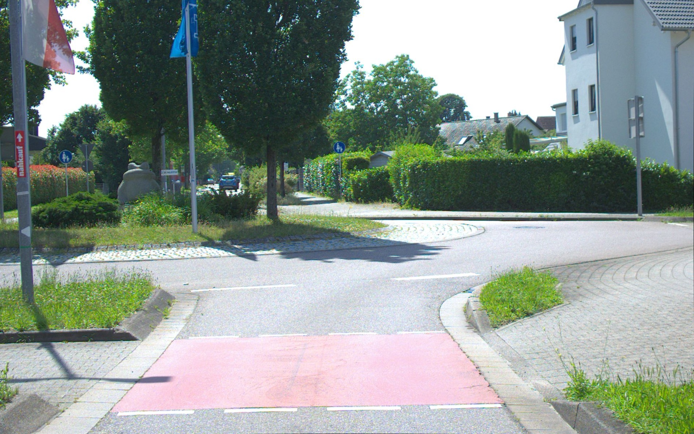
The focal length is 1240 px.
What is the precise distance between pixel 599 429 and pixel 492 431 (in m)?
0.71

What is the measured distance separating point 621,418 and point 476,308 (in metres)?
7.74

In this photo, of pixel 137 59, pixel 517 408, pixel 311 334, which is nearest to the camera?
pixel 517 408

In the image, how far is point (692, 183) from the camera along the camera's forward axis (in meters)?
43.2

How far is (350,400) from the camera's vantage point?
891 cm

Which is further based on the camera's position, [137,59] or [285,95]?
[137,59]

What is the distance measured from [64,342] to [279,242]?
13.1 m

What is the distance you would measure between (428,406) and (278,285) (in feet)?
30.9

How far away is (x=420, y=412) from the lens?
27.5 ft

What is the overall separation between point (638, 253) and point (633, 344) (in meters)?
11.4

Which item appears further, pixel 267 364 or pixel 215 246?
pixel 215 246

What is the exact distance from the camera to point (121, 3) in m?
34.3

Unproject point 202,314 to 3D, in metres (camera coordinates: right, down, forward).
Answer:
(-1.71, 1.22, 14.93)

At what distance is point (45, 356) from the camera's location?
11.4 m

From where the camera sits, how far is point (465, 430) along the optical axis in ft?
25.2

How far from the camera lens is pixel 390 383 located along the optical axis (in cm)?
961

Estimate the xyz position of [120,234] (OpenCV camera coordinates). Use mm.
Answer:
(-4708, 453, 25984)

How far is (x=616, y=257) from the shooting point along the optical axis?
21.4 m

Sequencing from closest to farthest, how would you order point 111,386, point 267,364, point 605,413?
point 605,413 < point 111,386 < point 267,364

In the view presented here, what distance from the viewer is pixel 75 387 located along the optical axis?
377 inches

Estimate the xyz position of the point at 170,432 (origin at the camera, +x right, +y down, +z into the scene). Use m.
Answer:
(-1.10, 1.37, 7.80)

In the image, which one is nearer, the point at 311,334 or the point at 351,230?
the point at 311,334

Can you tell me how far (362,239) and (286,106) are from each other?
374cm
